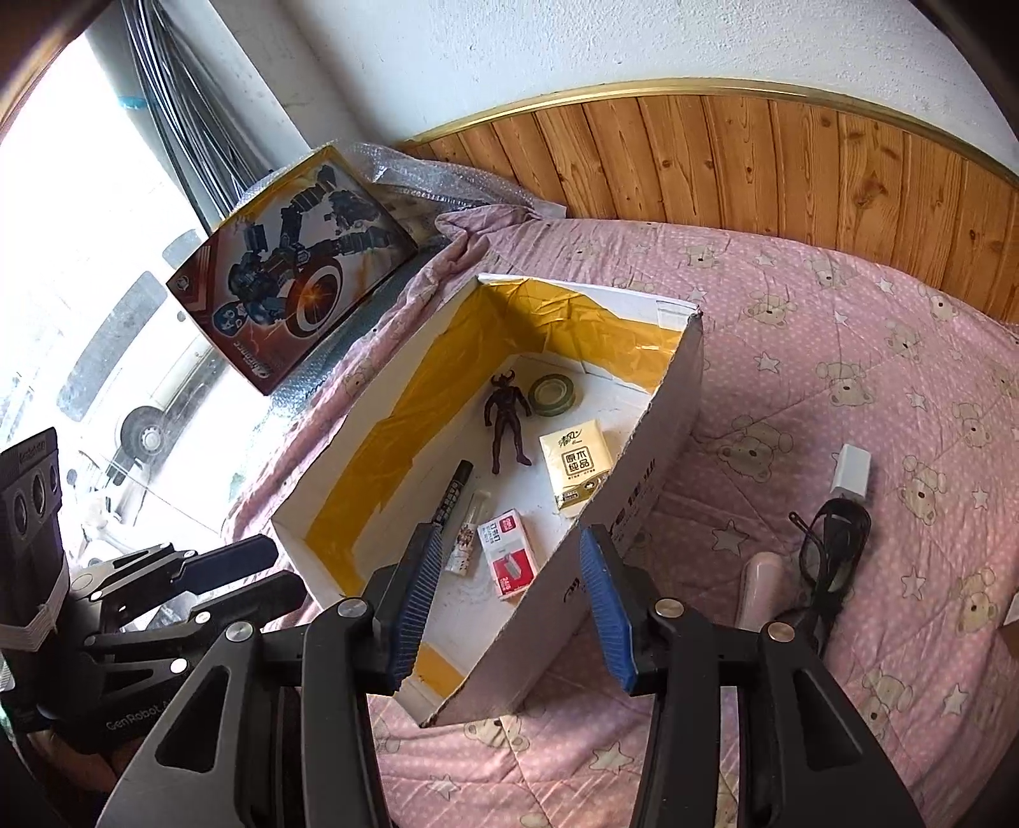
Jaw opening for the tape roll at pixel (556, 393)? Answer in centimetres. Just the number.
4.7
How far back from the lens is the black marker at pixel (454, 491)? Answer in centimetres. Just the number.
36.3
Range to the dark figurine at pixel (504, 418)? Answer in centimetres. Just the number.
39.4
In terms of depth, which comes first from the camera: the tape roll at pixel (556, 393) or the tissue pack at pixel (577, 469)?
tissue pack
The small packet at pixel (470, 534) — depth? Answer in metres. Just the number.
0.334
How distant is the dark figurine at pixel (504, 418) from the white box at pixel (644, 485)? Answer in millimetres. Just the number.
186
